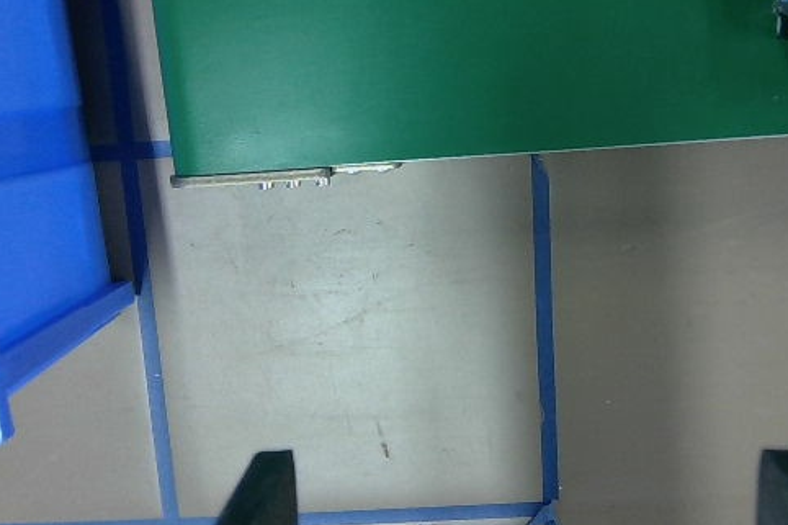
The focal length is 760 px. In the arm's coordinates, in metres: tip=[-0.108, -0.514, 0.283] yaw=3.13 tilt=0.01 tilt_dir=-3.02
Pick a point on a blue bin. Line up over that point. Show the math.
Blue bin: pixel (33, 291)
Going straight down, the gripper lands at: (497, 234)
Error right in the picture ≈ -0.229 m
Error up in the picture ≈ -0.011 m
Picture right, in the arm's axes = (cos(yaw), sin(yaw)) = (cos(3.13), sin(3.13)) = (-1.000, 0.012)
Picture up, in the arm's axes = (-sin(yaw), cos(yaw)) = (-0.012, -1.000)
Move = error right × picture right + error up × picture up = -0.229 × (-1.000, 0.012) + (-0.011) × (-0.012, -1.000) = (0.229, 0.008) m
Target = tip + move = (-0.108, -0.514) + (0.229, 0.008) = (0.121, -0.506) m
Distance to move = √(0.229² + 0.008²) = 0.229 m
Already lined up (within 0.02 m)? 0.229 ≥ 0.02, so no
